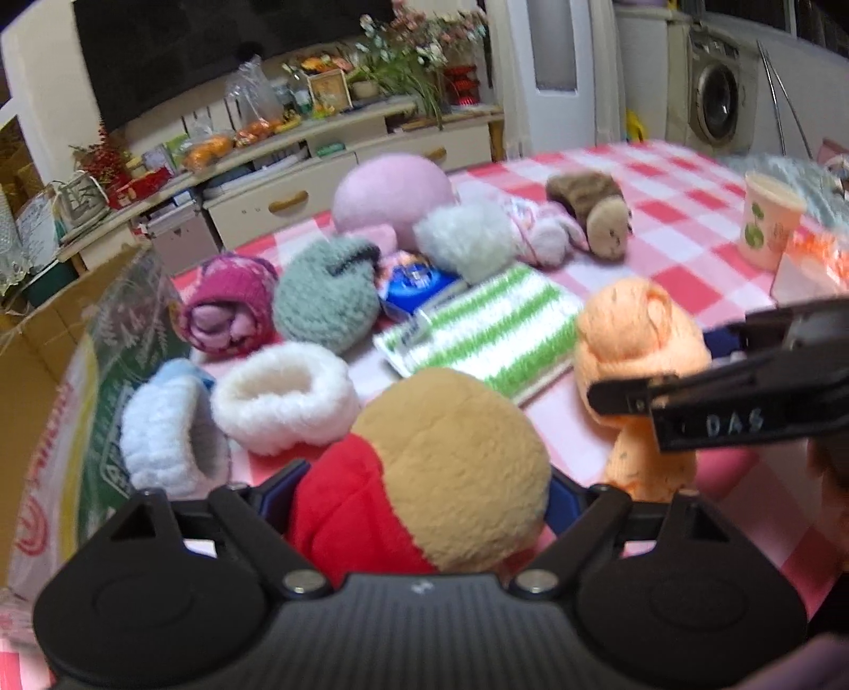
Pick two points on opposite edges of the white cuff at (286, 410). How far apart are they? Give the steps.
Real span ≈ 5.8 cm
Edge pixels: (274, 344), (293, 447)
Apparent span = √((293 − 274)² + (447 − 344)²) = 105 px
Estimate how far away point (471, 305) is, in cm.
25.0
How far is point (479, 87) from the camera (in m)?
1.35
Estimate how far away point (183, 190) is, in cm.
102.2
